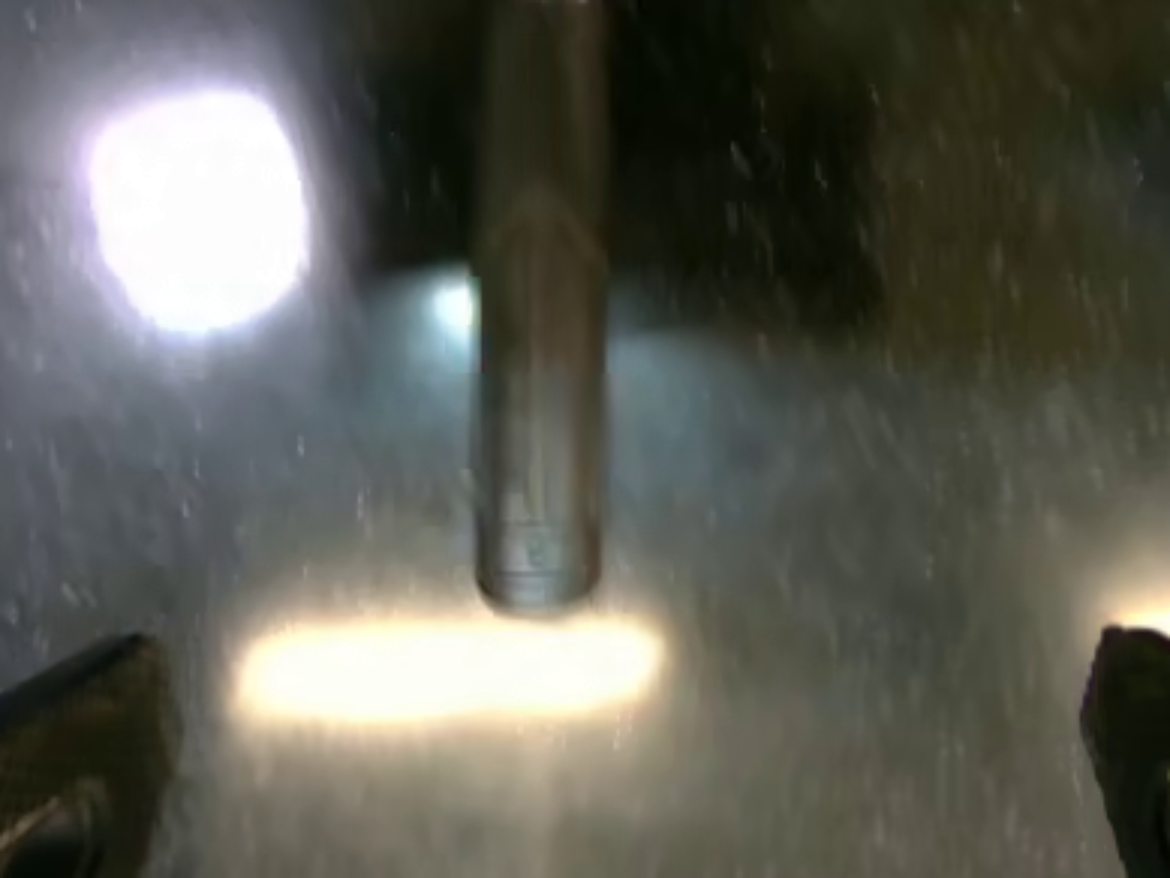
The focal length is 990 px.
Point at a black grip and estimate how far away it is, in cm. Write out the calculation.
Position in the image: (548, 145)
Edges: (479, 302), (603, 302)
Size in pixels = 603 - 479 = 124 px
Real size ~ 1.4 cm
Distance from the camera = focal length * real size / size in pixels = 990 * 1.4 / 124 = 11.2 cm
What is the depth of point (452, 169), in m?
0.113
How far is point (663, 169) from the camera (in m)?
0.114
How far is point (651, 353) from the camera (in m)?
0.123
